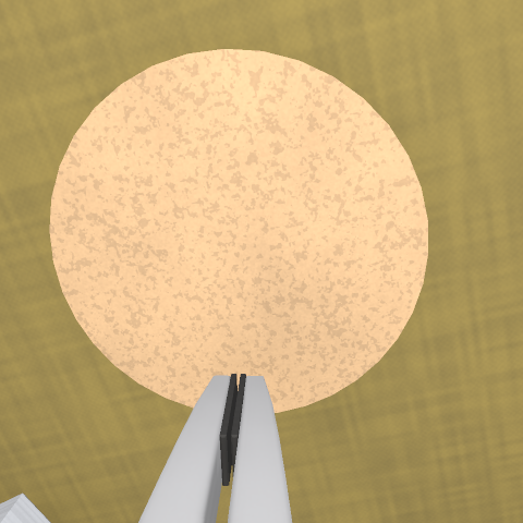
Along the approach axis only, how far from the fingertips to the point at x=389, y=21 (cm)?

It's 1.3 cm.

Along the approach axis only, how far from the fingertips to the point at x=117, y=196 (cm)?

It's 1.0 cm.

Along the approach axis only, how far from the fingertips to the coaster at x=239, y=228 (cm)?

It's 0.9 cm.

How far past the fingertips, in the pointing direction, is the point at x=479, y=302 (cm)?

1.0 cm more.

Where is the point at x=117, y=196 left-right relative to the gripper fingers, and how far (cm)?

Probably 2.7 cm to the left.

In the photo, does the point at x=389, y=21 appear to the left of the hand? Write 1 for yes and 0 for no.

0

